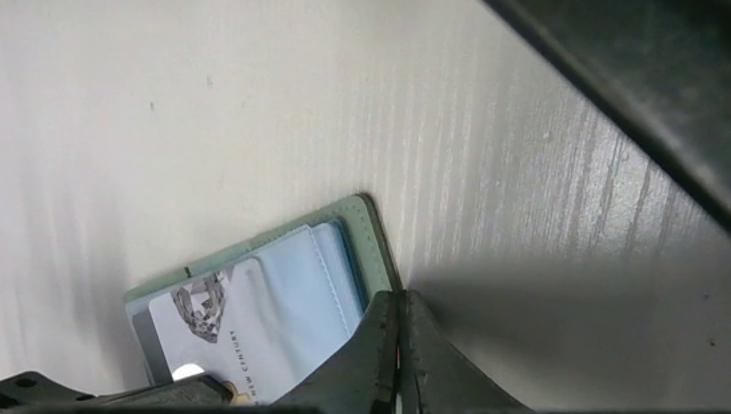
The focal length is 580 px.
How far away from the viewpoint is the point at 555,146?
0.117 metres

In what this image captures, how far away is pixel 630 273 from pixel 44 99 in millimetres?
301

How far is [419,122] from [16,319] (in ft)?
1.252

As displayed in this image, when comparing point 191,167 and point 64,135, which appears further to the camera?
point 64,135

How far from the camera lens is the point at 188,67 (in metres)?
0.210

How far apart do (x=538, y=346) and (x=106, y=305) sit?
0.785 feet

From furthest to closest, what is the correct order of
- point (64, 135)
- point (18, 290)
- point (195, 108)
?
point (18, 290) > point (64, 135) > point (195, 108)

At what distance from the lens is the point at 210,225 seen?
0.215m

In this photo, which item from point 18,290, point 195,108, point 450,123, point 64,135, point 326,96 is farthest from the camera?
point 18,290

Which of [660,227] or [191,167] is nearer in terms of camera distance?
[660,227]

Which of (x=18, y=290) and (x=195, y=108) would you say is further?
(x=18, y=290)

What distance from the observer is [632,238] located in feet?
0.356

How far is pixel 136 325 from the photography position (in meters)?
0.272

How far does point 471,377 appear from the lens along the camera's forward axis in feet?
0.281

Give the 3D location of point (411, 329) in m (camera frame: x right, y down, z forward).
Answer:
(0.009, 0.024, 0.110)

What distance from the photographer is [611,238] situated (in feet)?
0.365

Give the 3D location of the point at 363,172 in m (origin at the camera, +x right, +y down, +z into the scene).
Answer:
(0.000, -0.009, 0.157)

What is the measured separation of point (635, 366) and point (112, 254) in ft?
0.792

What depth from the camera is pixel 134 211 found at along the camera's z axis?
257mm

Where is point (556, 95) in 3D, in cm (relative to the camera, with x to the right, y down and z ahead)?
(3.9, -2.3, 11.6)

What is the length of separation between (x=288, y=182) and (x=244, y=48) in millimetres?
44

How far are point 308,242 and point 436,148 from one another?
0.055m

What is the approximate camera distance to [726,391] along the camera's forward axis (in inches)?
3.92
